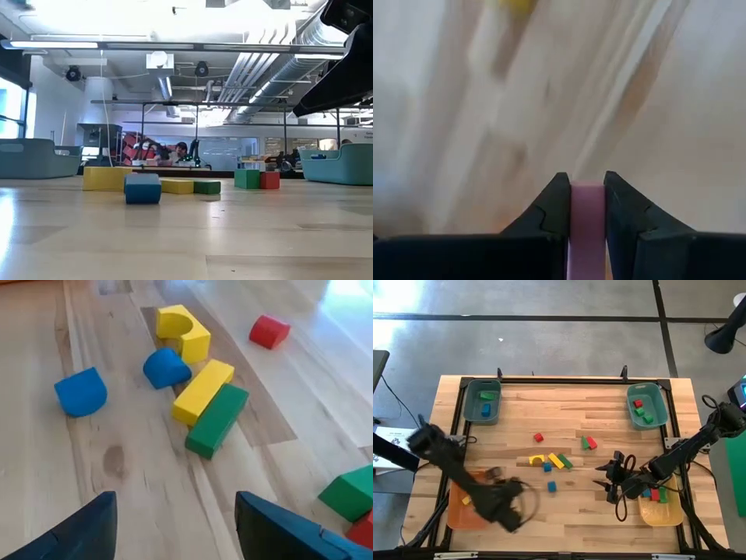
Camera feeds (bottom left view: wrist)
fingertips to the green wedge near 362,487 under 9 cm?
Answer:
Nope.
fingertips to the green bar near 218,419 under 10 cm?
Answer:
Nope.
